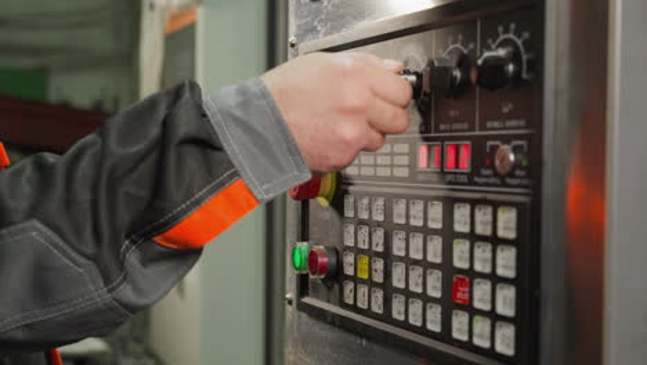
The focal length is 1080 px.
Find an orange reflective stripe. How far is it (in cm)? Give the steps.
Position in the image: (210, 217)
Opposite edges: (166, 246), (250, 192)
Size in pixels = √((250 − 166)² + (246 − 192)²) = 100 px
Actual size ≈ 8.8 cm
Distance = focal length × actual size ÷ size in pixels = 1080 × 8.8 ÷ 100 = 95.0 cm
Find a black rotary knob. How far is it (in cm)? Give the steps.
Position in the image: (498, 68)
Opposite edges: (477, 83), (519, 57)
Size in pixels = √((519 − 477)² + (83 − 57)²) = 49 px
Actual size ≈ 4.3 cm
Distance = focal length × actual size ÷ size in pixels = 1080 × 4.3 ÷ 49 = 94.8 cm
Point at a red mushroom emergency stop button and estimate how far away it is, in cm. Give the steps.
Position in the image: (317, 190)
Opposite edges: (291, 195), (336, 184)
Size in pixels = √((336 − 291)² + (195 − 184)²) = 46 px
Actual size ≈ 5.2 cm
Distance = focal length × actual size ÷ size in pixels = 1080 × 5.2 ÷ 46 = 122.1 cm
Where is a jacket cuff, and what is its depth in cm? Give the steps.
Position in the image: (256, 138)
Opposite edges: (226, 87), (286, 190)
Size in pixels = √((286 − 226)² + (190 − 87)²) = 119 px
Actual size ≈ 10.5 cm
Distance = focal length × actual size ÷ size in pixels = 1080 × 10.5 ÷ 119 = 95.3 cm
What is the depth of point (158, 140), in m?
0.951
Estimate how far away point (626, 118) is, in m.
0.882
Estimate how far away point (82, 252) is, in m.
0.945
